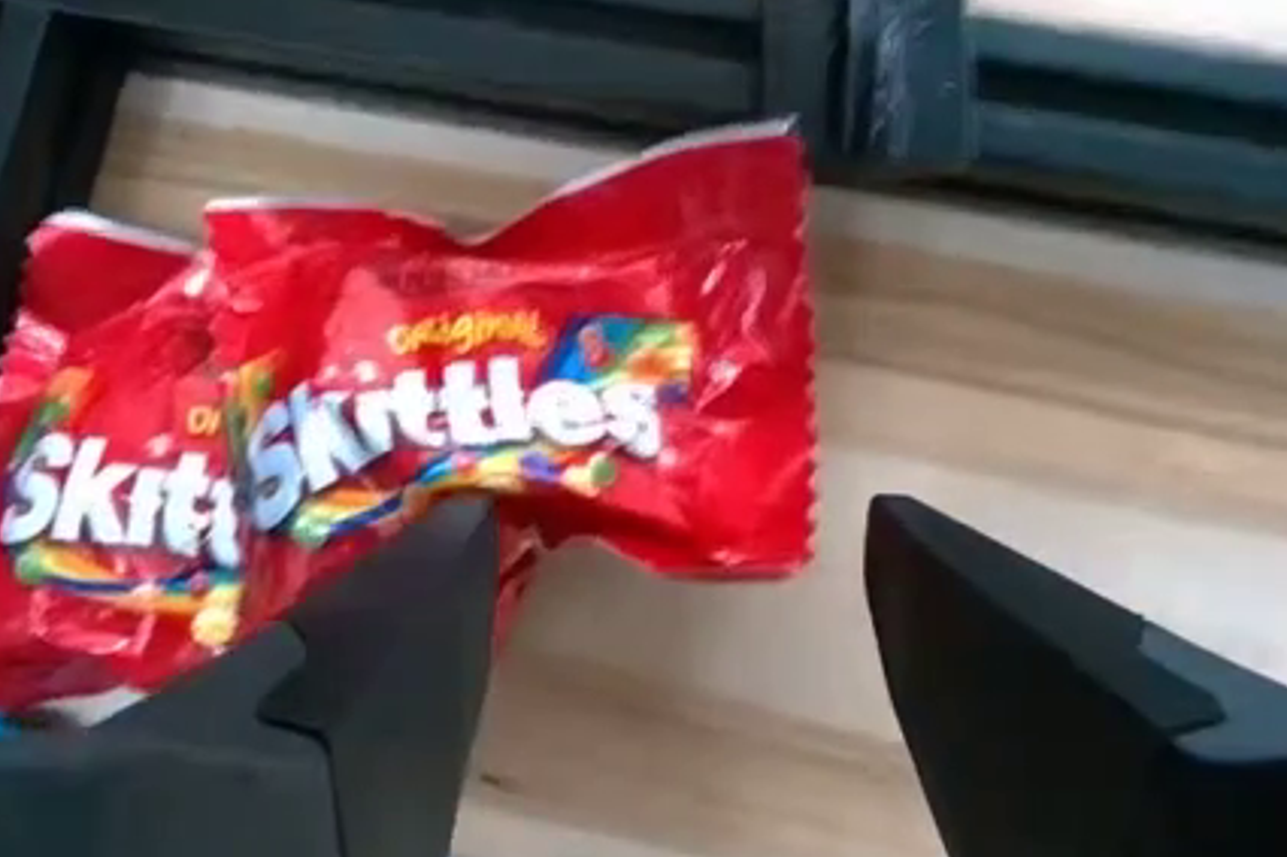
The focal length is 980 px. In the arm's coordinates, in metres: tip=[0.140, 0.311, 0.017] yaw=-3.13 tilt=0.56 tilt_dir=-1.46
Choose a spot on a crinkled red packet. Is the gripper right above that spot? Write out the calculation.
Crinkled red packet: pixel (552, 364)
Going straight down, the gripper lands at: (693, 545)
Error right in the image ≈ -0.016 m
Error up in the image ≈ 0.020 m
Image right, in the arm's axes = (cos(yaw), sin(yaw)) = (cos(-3.13), sin(-3.13)) = (-1.000, -0.012)
Image up, in the arm's axes = (-sin(yaw), cos(yaw)) = (0.012, -1.000)
Move = error right × image right + error up × image up = -0.016 × (-1.000, -0.012) + 0.020 × (0.012, -1.000) = (0.016, -0.020) m
Goal = tip + move = (0.140, 0.311) + (0.016, -0.020) = (0.156, 0.291) m
Distance to move = √(0.016² + (-0.020)²) = 0.026 m
Lined up (within 0.02 m)? 0.026 ≥ 0.02, so no
